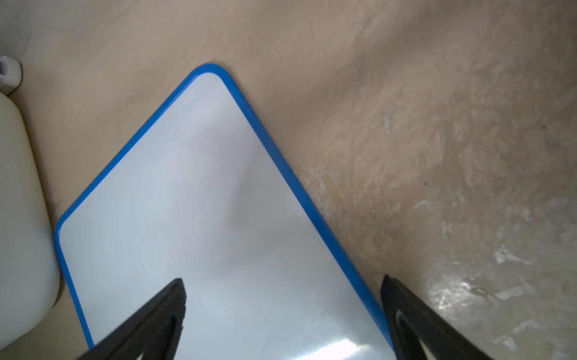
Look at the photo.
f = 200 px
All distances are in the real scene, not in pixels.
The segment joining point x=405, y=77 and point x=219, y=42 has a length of 5 inches.
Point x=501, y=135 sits 4 inches from the camera.
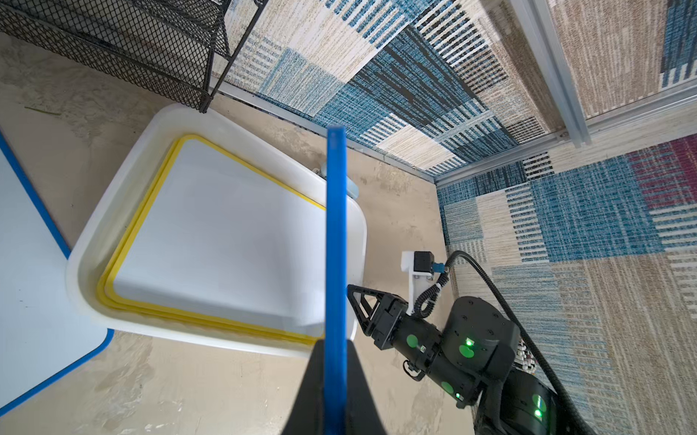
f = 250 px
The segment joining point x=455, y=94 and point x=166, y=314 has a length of 24 inches.
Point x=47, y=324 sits 9 inches from the camera.
